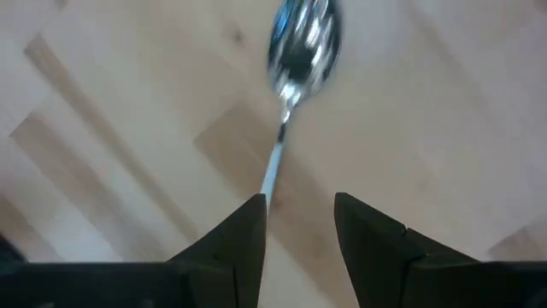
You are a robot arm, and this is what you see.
by how far is the shiny metal spoon at (304,45) above or below the gripper axis in the wrist cam image
Answer in m. 0.058 m up
Distance from the jaw tips to the shiny metal spoon at (304,45) along the approach axis? Answer in m. 0.060 m
What's the horizontal offset of the shiny metal spoon at (304,45) from the tool tip in this view? Answer in m. 0.005 m right
